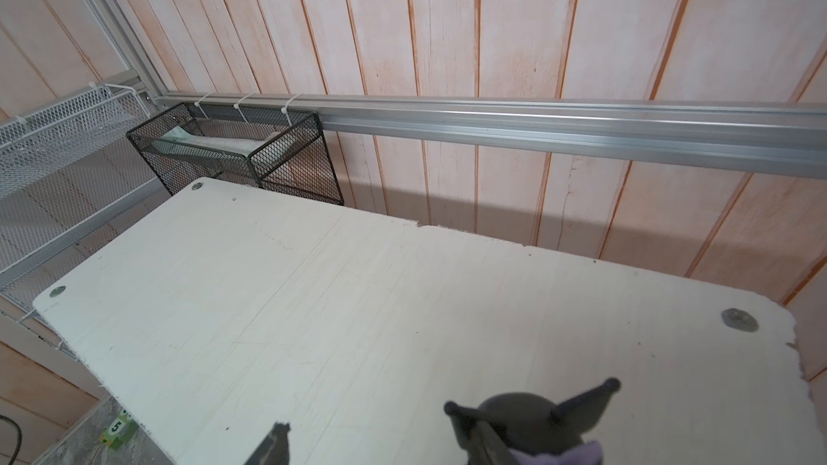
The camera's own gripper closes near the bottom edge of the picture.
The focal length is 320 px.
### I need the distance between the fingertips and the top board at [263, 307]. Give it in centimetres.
15.6 centimetres.

